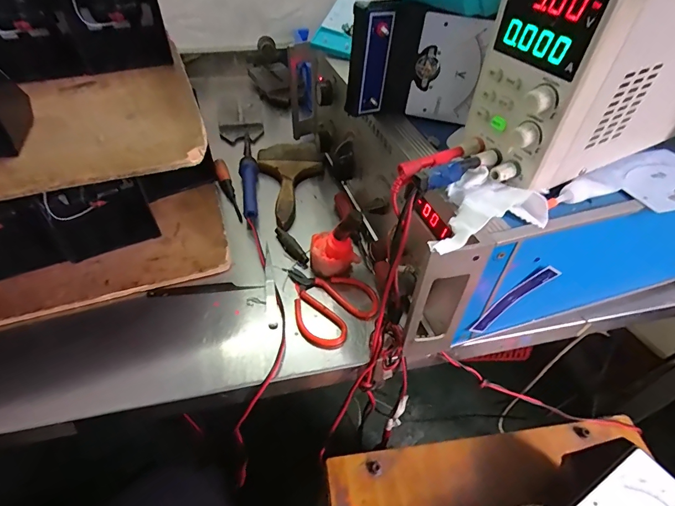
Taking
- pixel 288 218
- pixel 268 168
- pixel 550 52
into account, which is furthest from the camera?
pixel 268 168

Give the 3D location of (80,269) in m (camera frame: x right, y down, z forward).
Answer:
(-0.290, 0.018, 0.427)

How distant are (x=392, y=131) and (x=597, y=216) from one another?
21.3 centimetres

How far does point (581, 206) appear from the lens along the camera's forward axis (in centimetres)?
30.4

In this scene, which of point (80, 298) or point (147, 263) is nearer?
point (80, 298)

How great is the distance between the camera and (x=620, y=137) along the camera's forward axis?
0.308 m

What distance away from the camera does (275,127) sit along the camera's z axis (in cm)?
74.2

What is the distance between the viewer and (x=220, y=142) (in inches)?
26.38

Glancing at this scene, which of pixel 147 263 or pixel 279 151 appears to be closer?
pixel 147 263

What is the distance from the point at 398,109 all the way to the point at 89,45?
1.435ft

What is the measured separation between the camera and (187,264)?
0.438 m

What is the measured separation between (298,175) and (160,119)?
0.210 metres

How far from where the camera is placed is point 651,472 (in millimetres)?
326

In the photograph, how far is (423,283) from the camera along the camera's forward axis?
0.282 meters

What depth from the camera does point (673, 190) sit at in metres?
0.318

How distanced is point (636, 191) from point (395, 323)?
0.222 meters

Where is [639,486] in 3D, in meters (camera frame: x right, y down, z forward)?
(0.254, 0.197, 0.327)

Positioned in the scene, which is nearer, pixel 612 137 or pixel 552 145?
pixel 552 145

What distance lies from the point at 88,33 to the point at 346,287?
464 millimetres

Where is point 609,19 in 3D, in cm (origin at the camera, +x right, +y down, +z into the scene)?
(14.7, -12.7, 21.1)

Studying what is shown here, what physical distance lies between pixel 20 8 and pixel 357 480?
0.611m

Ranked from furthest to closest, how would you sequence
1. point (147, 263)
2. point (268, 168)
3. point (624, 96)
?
1. point (268, 168)
2. point (147, 263)
3. point (624, 96)

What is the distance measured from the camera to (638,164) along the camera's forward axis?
346 millimetres
